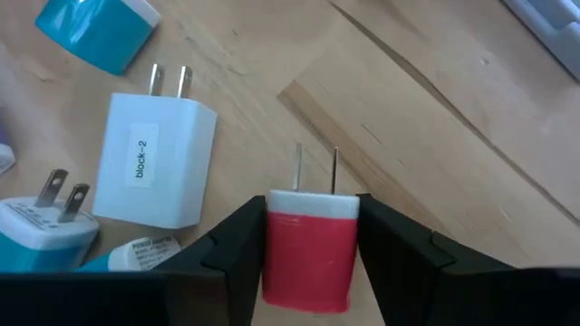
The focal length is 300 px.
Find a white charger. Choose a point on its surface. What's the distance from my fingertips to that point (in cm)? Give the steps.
Where the fingertips would meet: pixel (317, 212), depth ≈ 10.9 cm
White charger: pixel (158, 144), depth ≈ 10.3 cm
Forward = object depth − fingertip depth = 10.3 − 10.9 = -0.6 cm
Right of the fingertips ≈ -5.6 cm
Down from the fingertips ≈ -2.5 cm
Total distance = √(forward² + right² + down²) = √((-0.6)² + (-5.6)² + (-2.5)²) = 6.2 cm
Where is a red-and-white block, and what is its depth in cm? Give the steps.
Location: (311, 238)
Opposite edges: (266, 249), (354, 255)
Size in pixels = √((354 − 266)² + (255 − 249)²) = 88 px
Physical size ≈ 2.7 cm
Distance = focal length × physical size / size in pixels = 300 × 2.7 / 88 = 9.2 cm
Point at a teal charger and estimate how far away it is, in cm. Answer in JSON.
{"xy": [101, 28], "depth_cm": 11.4}
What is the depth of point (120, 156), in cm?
10.5
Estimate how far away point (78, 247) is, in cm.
11.7
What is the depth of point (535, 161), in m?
0.105
